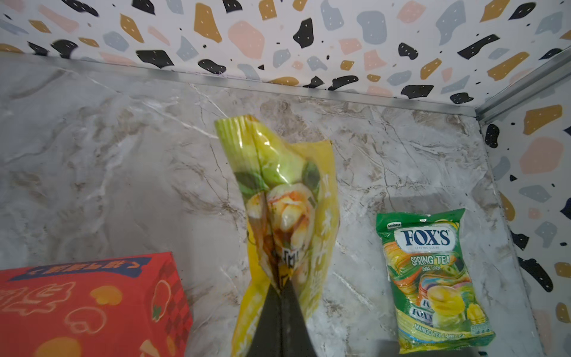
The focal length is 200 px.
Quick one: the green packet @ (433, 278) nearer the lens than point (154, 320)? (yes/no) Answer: No
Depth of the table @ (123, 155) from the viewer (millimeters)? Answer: Approx. 305 mm
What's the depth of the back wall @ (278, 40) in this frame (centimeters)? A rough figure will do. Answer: Approx. 32 cm
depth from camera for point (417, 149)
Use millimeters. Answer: Approx. 360 mm
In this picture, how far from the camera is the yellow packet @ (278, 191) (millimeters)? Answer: Approx. 81 mm
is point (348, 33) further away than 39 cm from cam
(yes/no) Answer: No
